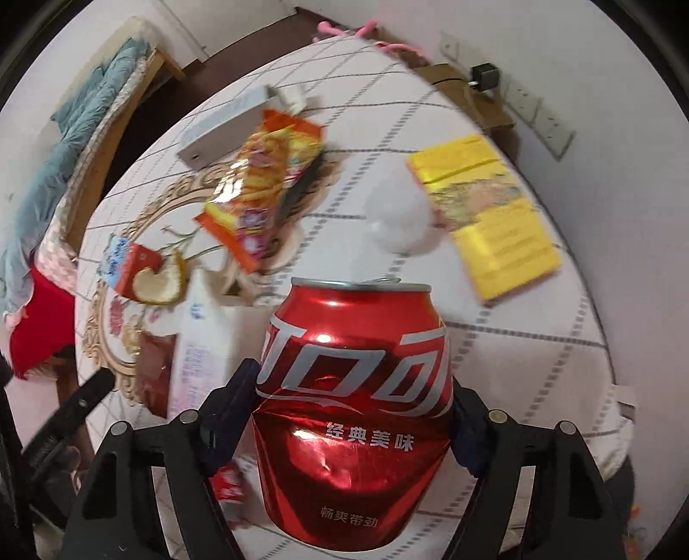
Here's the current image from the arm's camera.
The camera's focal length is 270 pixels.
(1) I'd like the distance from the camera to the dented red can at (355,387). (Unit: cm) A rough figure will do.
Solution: 8
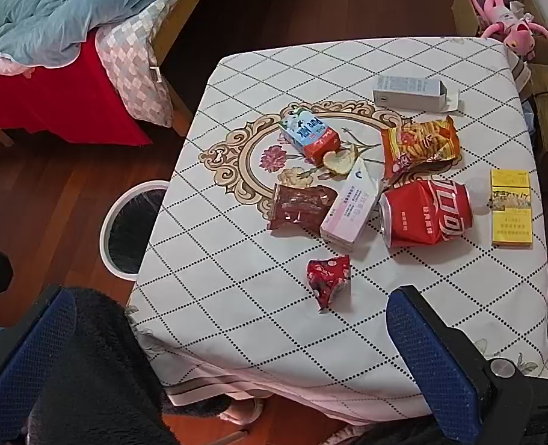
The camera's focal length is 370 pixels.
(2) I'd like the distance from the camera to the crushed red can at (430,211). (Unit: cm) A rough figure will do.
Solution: 41
